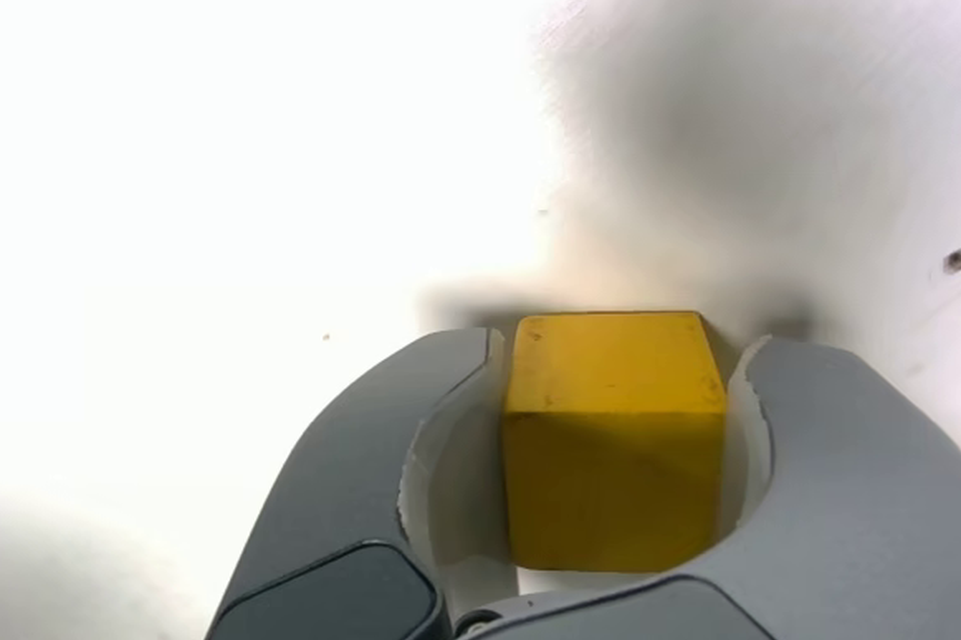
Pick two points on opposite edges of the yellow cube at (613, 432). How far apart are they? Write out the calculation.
Real size ≈ 5.5 cm
Endpoints: (613, 313), (613, 571)
Size in pixels = 571 − 313 = 258 px
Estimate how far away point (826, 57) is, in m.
0.115
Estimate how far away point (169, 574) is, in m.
0.233
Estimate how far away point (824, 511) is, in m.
0.069
